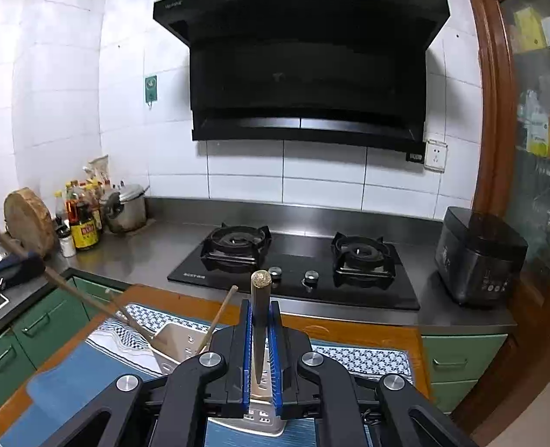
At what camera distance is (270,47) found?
31.66 inches

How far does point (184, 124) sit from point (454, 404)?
1.597 m

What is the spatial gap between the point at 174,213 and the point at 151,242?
0.238 metres

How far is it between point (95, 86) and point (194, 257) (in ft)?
3.569

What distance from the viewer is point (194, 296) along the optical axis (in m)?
0.675

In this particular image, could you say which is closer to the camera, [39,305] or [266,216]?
[39,305]

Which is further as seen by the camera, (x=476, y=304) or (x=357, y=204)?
(x=357, y=204)

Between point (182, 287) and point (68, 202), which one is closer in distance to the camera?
point (182, 287)

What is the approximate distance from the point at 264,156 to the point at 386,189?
0.509 m

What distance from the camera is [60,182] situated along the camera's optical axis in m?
0.933

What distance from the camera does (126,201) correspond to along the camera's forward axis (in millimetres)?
1010

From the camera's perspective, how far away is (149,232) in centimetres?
107.7

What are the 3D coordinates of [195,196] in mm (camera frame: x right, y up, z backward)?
(-359, 126, -1166)

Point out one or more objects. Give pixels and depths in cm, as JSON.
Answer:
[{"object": "steel counter", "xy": [136, 251], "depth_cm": 91.1}]

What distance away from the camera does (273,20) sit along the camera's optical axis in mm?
684

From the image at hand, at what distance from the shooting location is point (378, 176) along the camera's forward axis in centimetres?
98.5

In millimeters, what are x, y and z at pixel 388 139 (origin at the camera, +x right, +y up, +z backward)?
(415, 309, -871)

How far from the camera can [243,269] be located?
0.820m
